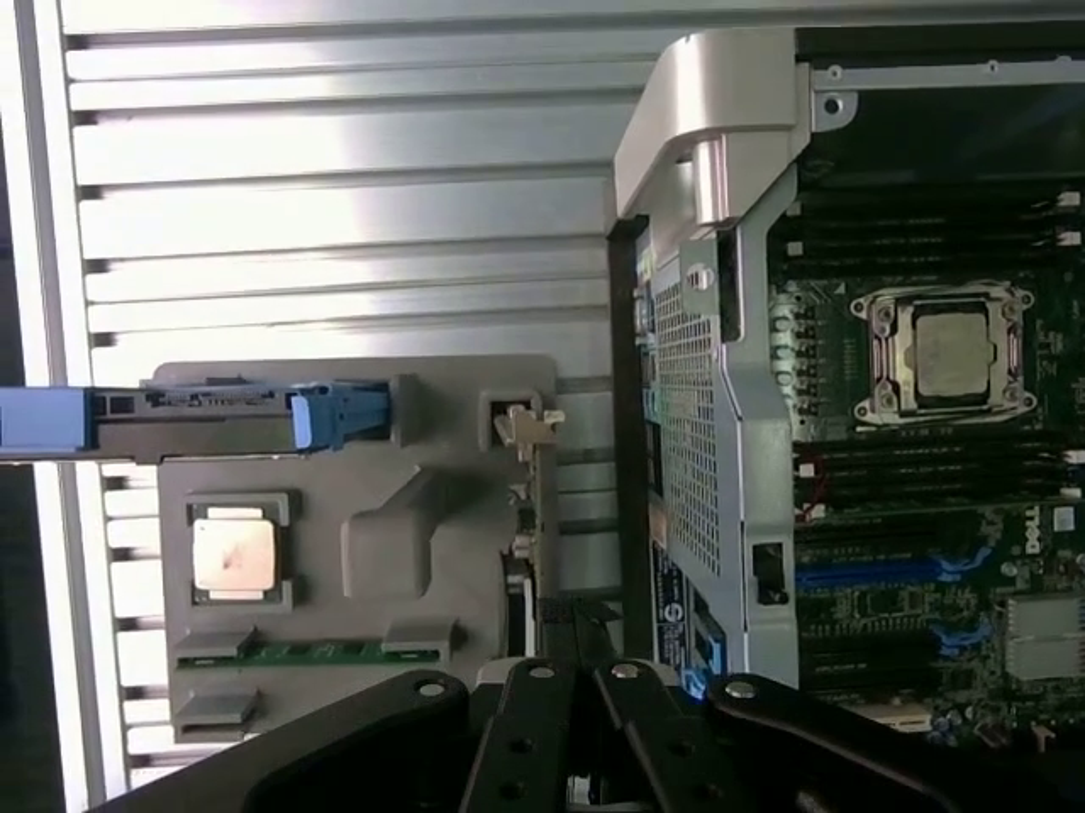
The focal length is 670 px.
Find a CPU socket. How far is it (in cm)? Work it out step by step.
Position in the image: (946, 342)
Opposite edges: (870, 356), (1021, 351)
Apparent size = √((1021 − 870)² + (356 − 351)²) = 151 px
Real size ≈ 8.4 cm
Depth = focal length × real size / apparent size = 670 × 8.4 / 151 = 37.3 cm
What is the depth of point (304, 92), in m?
0.36
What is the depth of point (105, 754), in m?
0.38
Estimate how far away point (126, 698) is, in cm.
37.7
